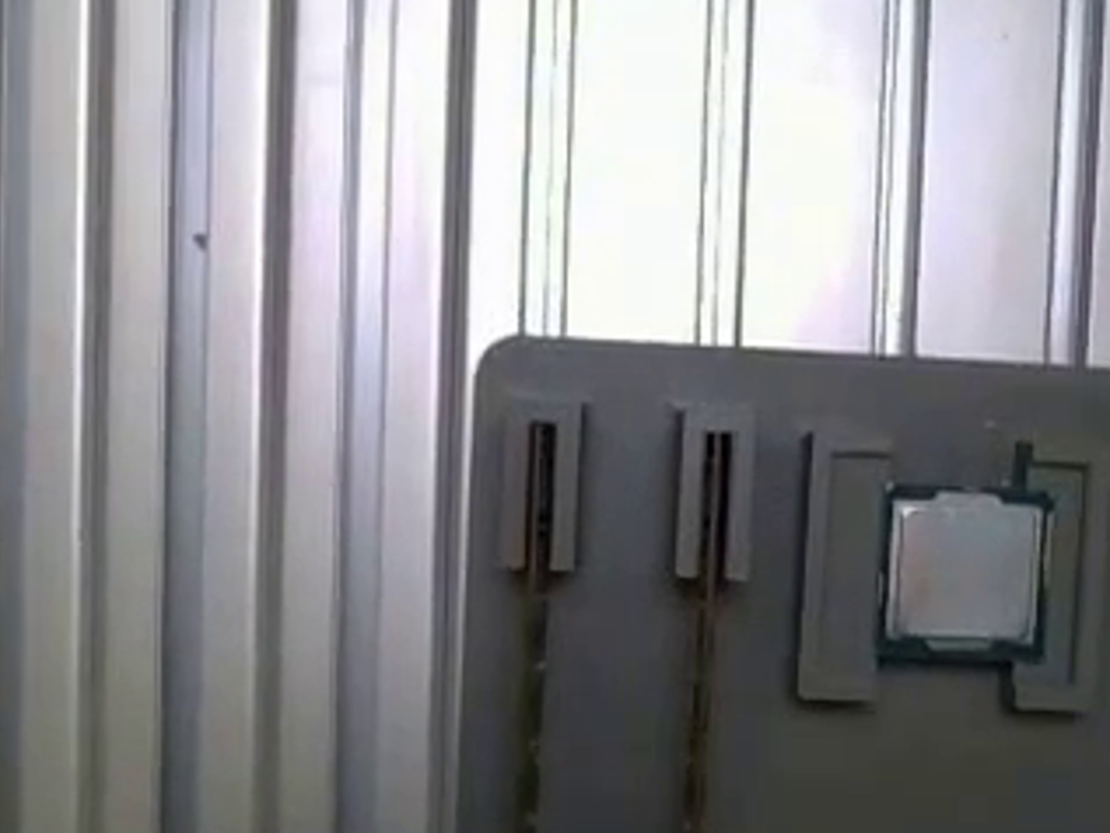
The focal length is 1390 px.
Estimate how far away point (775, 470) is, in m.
0.301
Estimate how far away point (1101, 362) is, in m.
0.310
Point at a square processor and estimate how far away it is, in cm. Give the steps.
Position in the image: (961, 568)
Edge pixels: (960, 659), (968, 491)
Apparent size = sqrt((968 - 960)**2 + (659 - 491)**2) = 168 px
Real size ~ 3.6 cm
Distance from the camera = focal length * real size / apparent size = 1390 * 3.6 / 168 = 29.8 cm
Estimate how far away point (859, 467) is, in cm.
29.6
